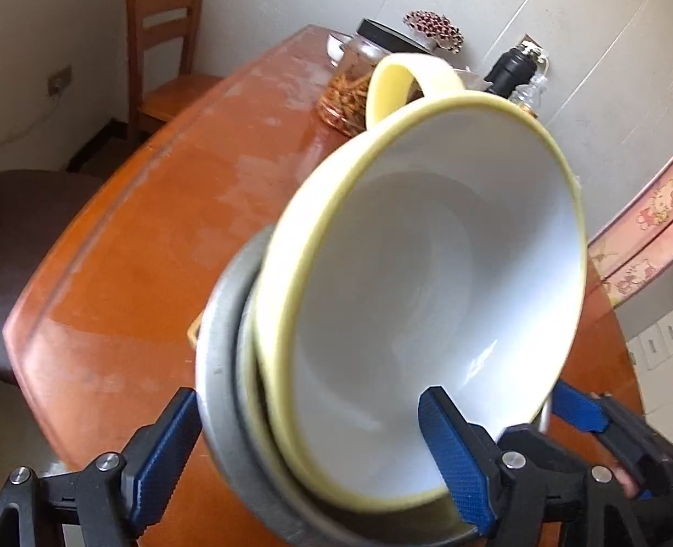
### At which pixel can you see the steel bowl, and how far away, in millimeters?
<229, 412>, 78 mm

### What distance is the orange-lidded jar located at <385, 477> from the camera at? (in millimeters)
The camera can't see the orange-lidded jar from here.

### Is the spot at <241, 451> nearer than 110 mm to the camera or not? Answer yes or no.
Yes.

### Locate a yellow bowl and estimate the distance from the camera (millimeters).
<427, 302>, 115 mm

### How much distance separates the camera from the table located at <163, 225>? (in millimeters)
~193 mm.

### Is the spot at <179, 418> more remote from the camera than the spot at <584, 202>? Answer yes or no.
No.

